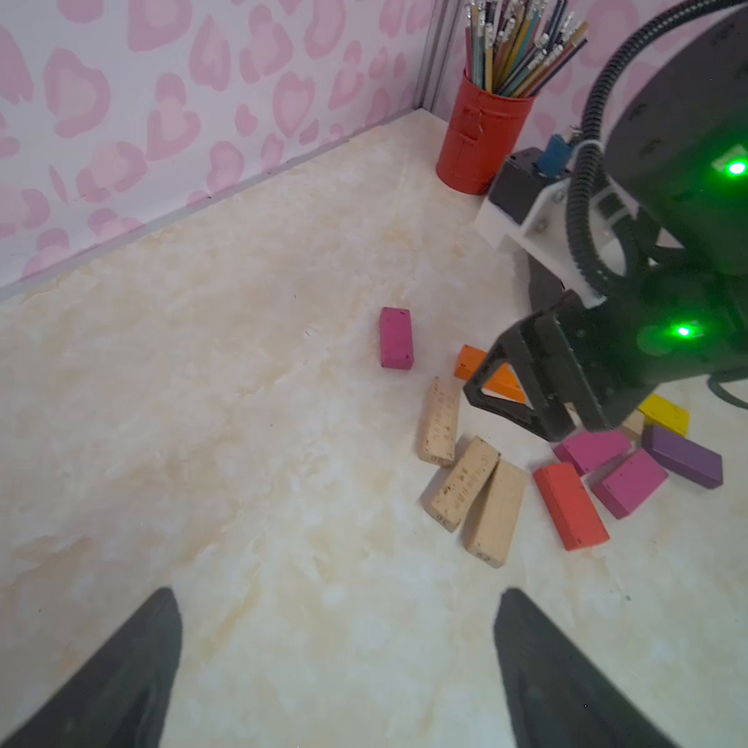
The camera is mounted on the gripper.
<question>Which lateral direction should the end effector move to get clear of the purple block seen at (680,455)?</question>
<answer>left</answer>
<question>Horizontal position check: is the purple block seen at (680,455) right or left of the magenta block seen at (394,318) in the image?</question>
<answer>right</answer>
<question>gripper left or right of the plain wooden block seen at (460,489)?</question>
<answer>left</answer>
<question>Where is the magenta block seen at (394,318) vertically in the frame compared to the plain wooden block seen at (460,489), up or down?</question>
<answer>up</answer>
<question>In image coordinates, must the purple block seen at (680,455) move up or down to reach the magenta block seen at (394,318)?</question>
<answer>up</answer>
